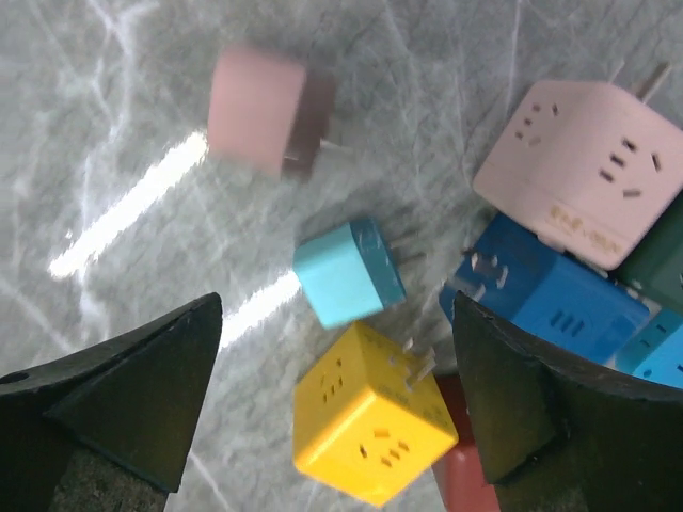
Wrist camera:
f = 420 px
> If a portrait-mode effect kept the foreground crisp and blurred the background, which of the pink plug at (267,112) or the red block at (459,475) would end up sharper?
the pink plug
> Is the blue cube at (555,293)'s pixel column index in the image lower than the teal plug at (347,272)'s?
no
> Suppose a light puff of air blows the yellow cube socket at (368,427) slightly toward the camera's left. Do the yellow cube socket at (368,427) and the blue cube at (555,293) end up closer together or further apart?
further apart
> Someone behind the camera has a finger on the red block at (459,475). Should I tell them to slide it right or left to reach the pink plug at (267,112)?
left
